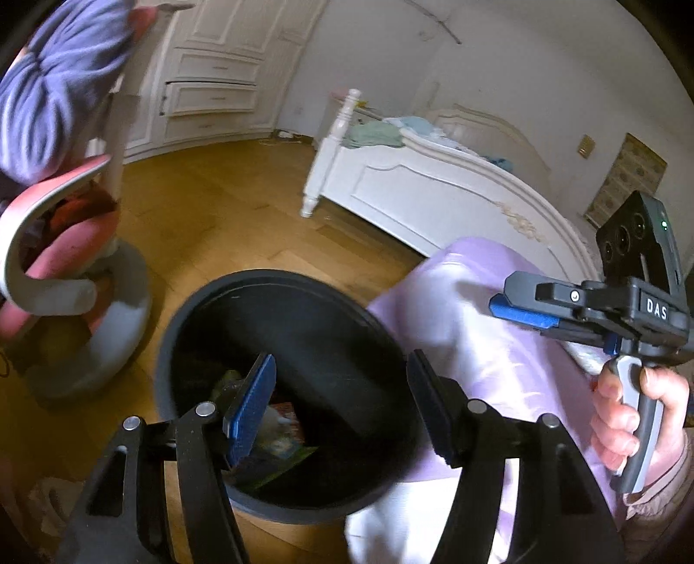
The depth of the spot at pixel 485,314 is 230 mm.
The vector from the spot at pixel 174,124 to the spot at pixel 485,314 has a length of 1999 mm.
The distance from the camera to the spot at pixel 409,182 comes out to 1122 mm.
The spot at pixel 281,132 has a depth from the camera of 2386 mm.
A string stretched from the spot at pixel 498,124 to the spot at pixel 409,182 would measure 2275 mm.
